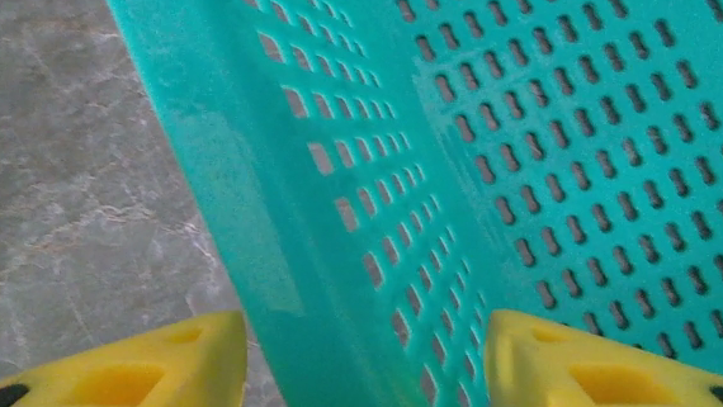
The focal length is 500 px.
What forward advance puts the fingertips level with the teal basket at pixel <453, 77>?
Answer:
0.092 m forward.
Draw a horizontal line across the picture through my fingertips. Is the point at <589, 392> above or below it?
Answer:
In the picture, the point at <589, 392> is below the fingertips.
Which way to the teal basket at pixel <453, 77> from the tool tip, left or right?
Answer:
From what I can see, right.
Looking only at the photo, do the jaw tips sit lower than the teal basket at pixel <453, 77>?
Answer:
Yes.
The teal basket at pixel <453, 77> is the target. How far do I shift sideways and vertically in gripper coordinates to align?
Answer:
The gripper should go 0.030 m right and 0.020 m up.
